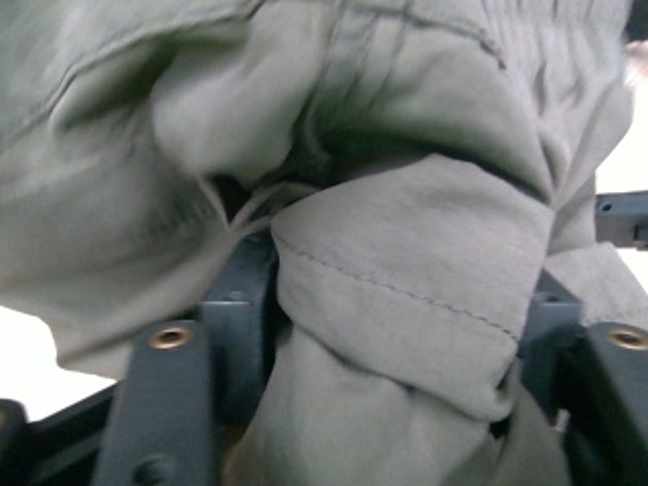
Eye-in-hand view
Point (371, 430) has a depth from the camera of 62 mm.
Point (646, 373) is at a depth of 59 mm.
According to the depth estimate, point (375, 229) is 69 mm from the camera.
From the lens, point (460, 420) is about 64 mm away.
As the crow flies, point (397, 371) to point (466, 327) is 12 mm.
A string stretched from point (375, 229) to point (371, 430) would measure 30 mm.
